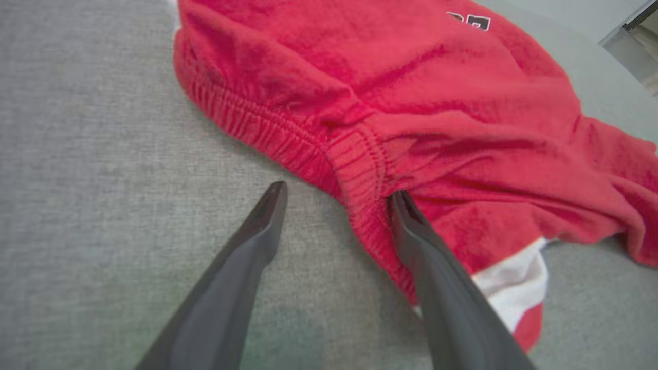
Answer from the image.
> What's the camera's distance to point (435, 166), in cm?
11.3 cm
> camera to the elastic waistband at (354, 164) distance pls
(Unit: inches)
3.9 in
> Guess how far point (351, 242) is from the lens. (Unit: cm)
10.1 cm
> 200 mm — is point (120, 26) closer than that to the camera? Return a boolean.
True
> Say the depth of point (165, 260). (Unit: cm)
8.1 cm
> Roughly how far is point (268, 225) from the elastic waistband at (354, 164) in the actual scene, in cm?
4.0 cm
